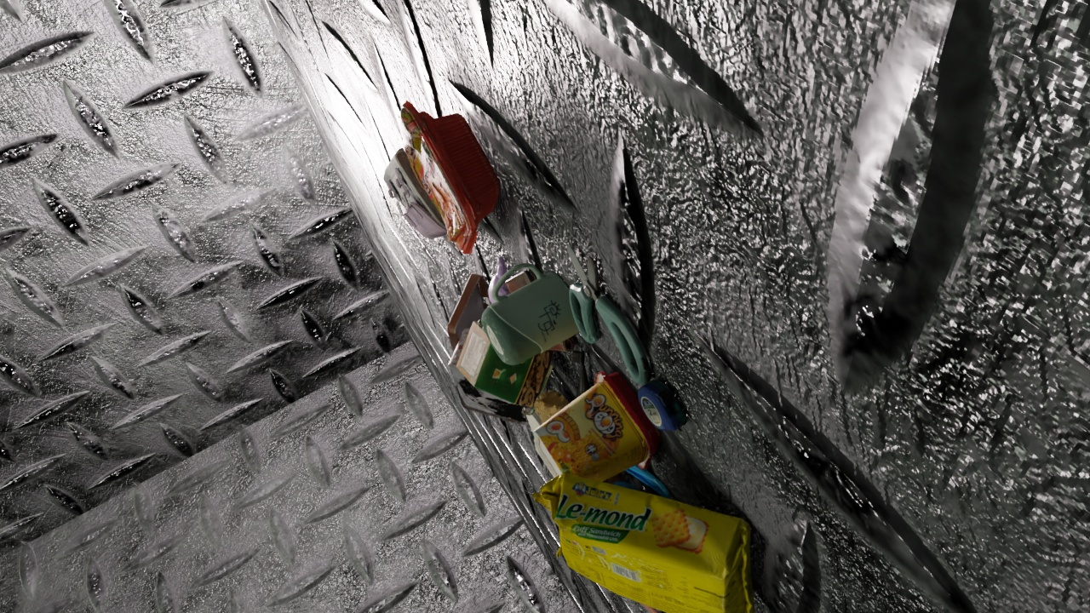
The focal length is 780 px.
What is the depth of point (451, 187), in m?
0.987
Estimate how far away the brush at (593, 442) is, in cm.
107.2
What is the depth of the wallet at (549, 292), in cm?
107.1
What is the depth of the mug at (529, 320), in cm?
96.9
